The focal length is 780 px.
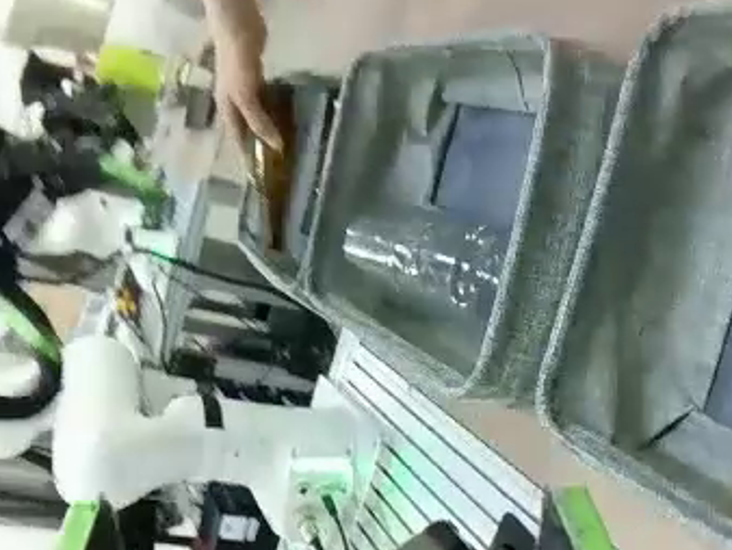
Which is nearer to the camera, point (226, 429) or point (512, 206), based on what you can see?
point (512, 206)

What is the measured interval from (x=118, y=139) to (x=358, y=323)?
0.254 meters

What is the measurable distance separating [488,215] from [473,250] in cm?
11.8

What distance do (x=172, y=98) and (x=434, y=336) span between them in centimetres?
247.3

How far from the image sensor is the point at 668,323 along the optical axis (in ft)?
1.302

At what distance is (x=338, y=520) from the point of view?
985mm

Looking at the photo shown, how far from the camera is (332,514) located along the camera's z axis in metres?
0.957

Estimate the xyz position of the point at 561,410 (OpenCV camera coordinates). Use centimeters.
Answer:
(9.8, 6.7, 38.1)

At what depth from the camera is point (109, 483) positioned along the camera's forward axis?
0.961 meters

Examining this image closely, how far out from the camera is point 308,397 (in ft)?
8.249

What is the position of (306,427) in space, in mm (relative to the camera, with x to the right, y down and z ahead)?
(-76, 198, 1007)

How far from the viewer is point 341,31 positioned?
102.7 centimetres

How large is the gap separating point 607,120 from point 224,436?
27.86 inches

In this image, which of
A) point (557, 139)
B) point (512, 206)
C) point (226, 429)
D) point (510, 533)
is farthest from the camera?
point (226, 429)

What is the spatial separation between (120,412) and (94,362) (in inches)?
3.06

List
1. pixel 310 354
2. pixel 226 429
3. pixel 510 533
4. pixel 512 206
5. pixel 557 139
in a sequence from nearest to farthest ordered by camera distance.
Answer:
pixel 557 139, pixel 512 206, pixel 510 533, pixel 226 429, pixel 310 354

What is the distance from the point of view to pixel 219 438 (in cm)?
98.5

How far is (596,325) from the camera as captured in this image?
387 millimetres

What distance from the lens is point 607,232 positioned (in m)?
0.377

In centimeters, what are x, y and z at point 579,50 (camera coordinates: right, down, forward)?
(12.2, -12.7, 42.3)

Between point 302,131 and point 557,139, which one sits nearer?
point 557,139

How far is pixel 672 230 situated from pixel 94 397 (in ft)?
2.545

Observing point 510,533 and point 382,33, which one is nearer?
point 510,533
